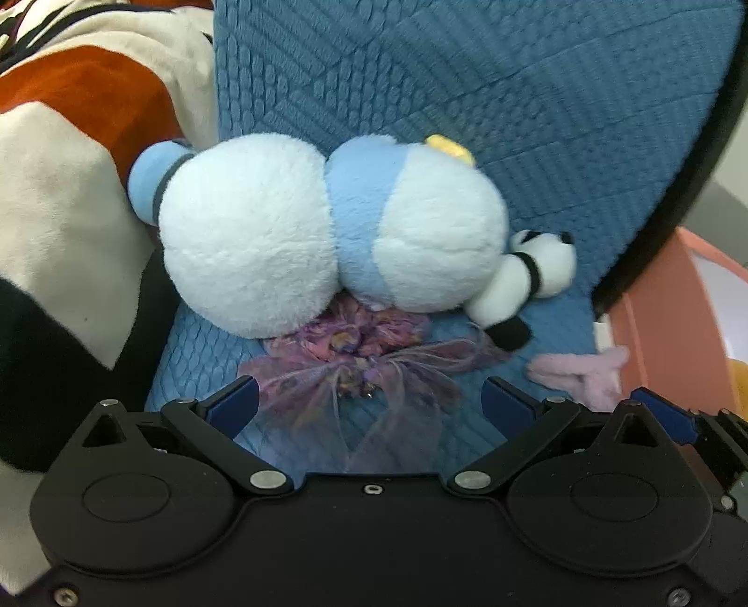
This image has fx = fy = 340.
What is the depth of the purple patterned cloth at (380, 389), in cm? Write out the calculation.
Physical size ≈ 11.8 cm
Edge pixels: (294, 332), (442, 430)
Size in pixels = √((442 - 294)² + (430 - 332)²) = 178 px
Depth = focal length × physical size / size in pixels = 340 × 11.8 / 178 = 22.5 cm
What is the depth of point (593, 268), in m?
0.28
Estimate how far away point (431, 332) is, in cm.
25.9
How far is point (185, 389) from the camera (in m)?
0.21
